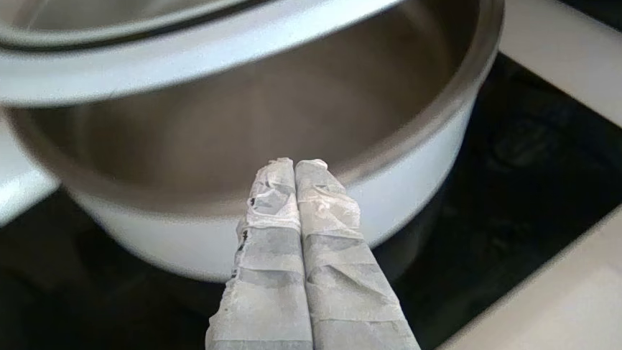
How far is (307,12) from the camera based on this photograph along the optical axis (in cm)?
16.5

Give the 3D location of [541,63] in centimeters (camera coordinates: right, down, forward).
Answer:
(19.5, -9.4, 43.1)

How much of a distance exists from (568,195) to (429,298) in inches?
5.08

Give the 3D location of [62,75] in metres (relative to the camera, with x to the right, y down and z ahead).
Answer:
(-0.098, -0.040, 0.176)

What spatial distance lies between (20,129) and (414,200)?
24.6 cm

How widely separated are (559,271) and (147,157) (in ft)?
1.012

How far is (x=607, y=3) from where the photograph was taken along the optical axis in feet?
1.460

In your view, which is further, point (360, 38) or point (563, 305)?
point (360, 38)

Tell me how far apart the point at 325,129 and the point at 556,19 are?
0.244m

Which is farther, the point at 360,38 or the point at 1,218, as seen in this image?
the point at 360,38

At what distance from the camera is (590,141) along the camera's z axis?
38.0 centimetres

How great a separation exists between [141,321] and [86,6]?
0.842 ft

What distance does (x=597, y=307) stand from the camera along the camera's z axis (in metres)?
0.311

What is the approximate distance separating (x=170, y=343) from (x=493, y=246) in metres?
0.230

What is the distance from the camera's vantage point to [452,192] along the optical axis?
1.184 ft

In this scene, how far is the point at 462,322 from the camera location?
0.306 meters

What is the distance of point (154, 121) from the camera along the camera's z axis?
15.64 inches

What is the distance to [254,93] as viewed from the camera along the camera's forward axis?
413 mm

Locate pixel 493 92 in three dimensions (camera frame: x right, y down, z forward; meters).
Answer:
(0.149, -0.068, 0.414)

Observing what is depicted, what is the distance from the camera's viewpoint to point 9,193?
0.886ft

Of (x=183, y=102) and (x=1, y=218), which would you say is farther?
(x=183, y=102)
